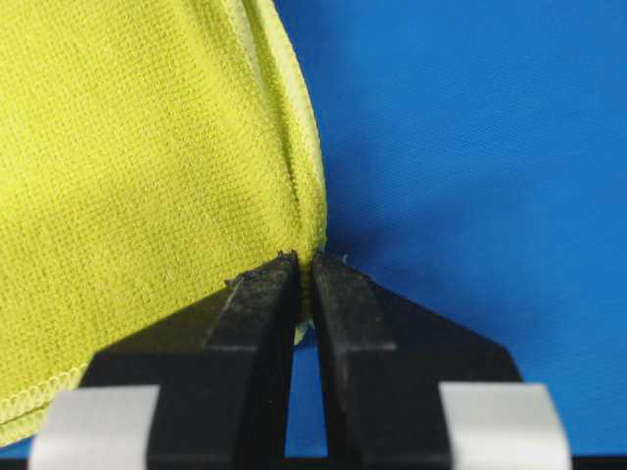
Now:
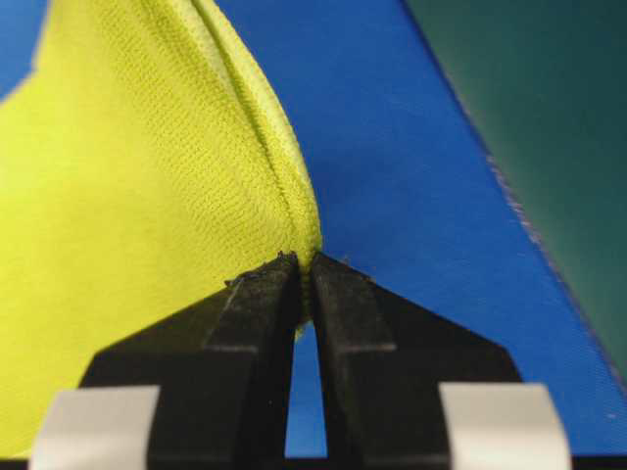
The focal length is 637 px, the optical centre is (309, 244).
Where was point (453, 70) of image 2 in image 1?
out of view
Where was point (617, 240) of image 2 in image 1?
out of view
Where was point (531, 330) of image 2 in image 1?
out of view
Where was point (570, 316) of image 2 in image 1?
out of view
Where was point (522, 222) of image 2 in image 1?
out of view
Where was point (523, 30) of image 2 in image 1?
out of view
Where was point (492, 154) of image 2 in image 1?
out of view
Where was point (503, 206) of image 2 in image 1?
out of view
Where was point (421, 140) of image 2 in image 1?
out of view
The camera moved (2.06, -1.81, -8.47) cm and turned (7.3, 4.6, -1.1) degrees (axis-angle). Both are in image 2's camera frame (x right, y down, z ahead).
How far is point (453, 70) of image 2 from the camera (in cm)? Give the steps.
Same point in image 1: out of view, so can't triangulate
Depth ~ 32.3 cm
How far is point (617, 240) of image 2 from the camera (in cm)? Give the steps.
Same point in image 1: out of view, so can't triangulate
Depth ~ 30.4 cm
